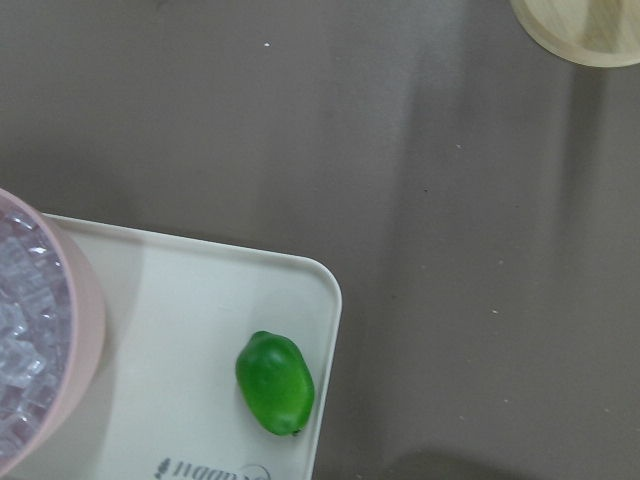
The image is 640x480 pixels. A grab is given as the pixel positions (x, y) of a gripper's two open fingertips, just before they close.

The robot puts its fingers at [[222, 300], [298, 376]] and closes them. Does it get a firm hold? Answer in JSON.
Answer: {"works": false, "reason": "finger_hits_object"}

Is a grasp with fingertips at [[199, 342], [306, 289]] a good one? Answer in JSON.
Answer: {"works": false, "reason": "misses"}

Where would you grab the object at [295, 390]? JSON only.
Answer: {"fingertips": [[238, 400], [321, 356]]}

